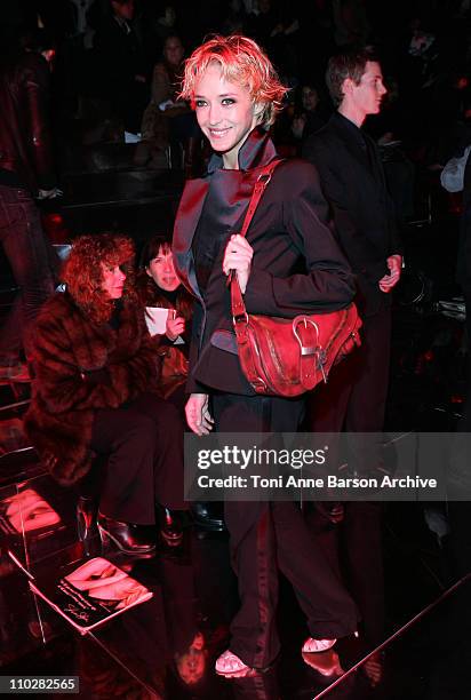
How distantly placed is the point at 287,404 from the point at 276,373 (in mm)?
242

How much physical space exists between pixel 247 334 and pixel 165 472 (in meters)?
1.38

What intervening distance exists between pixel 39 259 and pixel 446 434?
280 centimetres

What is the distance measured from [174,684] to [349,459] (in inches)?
59.4

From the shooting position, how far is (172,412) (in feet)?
9.83

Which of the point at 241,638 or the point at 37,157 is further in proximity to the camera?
the point at 37,157

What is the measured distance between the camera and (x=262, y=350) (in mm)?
1740

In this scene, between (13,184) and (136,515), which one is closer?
(136,515)

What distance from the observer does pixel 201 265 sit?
1976 mm

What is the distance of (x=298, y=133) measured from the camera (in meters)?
7.88

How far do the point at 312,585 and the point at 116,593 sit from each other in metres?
0.92

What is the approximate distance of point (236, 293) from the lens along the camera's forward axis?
1.76m

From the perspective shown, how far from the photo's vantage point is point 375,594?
8.51ft

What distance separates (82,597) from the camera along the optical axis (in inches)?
103

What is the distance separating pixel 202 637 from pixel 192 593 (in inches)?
10.7

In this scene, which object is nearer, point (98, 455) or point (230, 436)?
point (230, 436)

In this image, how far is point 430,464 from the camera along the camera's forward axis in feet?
11.7

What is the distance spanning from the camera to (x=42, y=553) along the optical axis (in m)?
2.93

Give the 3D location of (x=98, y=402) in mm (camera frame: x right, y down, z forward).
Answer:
(-576, 219, 2887)

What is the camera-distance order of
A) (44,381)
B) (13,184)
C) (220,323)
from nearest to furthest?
(220,323), (44,381), (13,184)

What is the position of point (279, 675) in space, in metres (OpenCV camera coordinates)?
(0.14, 1.03, 2.16)

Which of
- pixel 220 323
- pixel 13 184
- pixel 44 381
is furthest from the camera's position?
pixel 13 184

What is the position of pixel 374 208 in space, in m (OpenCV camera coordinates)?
(0.60, -0.61, 2.97)
